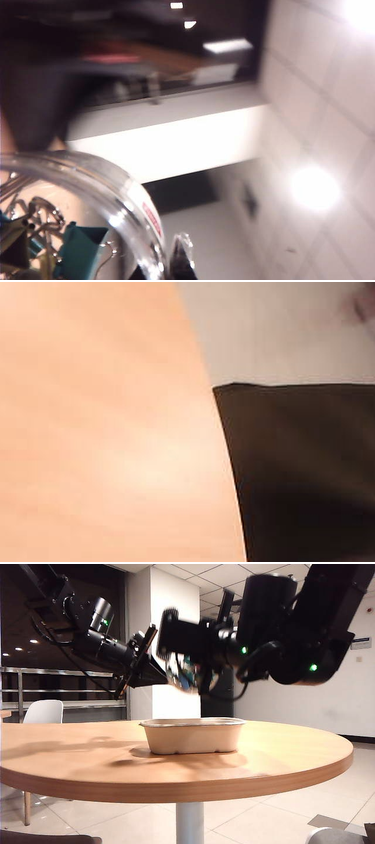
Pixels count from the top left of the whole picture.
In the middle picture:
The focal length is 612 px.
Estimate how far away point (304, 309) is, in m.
3.045
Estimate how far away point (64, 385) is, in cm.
33.3
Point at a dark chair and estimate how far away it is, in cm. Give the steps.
Position in the image: (332, 470)
Opposite edges: (336, 384), (341, 559)
Apparent size = √((341 − 336)² + (559 − 384)²) = 175 px
Actual size ≈ 20.6 cm
Depth = focal length × actual size ÷ apparent size = 612 × 20.6 ÷ 175 = 72.0 cm
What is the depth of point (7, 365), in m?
0.303
